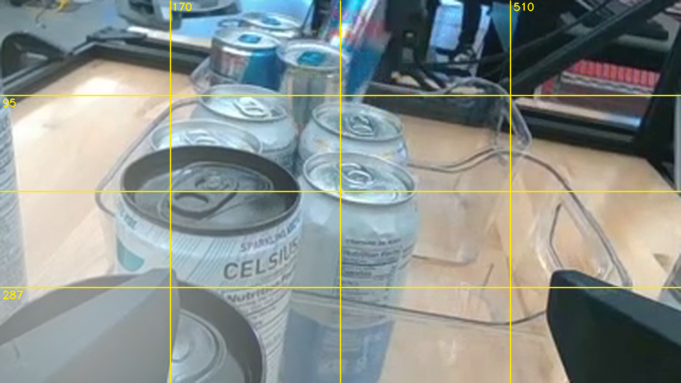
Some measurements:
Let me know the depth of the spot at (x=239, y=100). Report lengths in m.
The spot at (x=239, y=100) is at a depth of 0.348 metres.
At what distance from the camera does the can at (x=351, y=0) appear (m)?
From the viewpoint of this photo, the can at (x=351, y=0) is 0.435 metres away.
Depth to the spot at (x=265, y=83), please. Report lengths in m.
The image puts the spot at (x=265, y=83) at a depth of 0.428 metres.
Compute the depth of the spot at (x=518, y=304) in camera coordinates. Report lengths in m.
The camera sees the spot at (x=518, y=304) at a depth of 0.437 metres.
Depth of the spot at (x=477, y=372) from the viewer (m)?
The image puts the spot at (x=477, y=372) at a depth of 0.365 metres.
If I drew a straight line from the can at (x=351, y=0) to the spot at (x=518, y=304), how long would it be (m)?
Going straight from the can at (x=351, y=0) to the spot at (x=518, y=304) covers 0.258 metres.
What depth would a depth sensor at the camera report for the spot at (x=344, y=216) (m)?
The range from the camera to the spot at (x=344, y=216) is 0.257 metres.
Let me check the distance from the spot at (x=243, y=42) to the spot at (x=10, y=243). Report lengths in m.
Straight-line distance, the spot at (x=243, y=42) to the spot at (x=10, y=243): 0.225 metres.
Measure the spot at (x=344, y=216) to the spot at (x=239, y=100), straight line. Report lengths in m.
The distance from the spot at (x=344, y=216) to the spot at (x=239, y=100) is 0.128 metres.
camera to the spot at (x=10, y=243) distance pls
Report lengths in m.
The estimated depth of the spot at (x=10, y=243) from the camera is 0.260 metres.
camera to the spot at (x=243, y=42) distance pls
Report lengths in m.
The camera is separated from the spot at (x=243, y=42) by 0.423 metres.
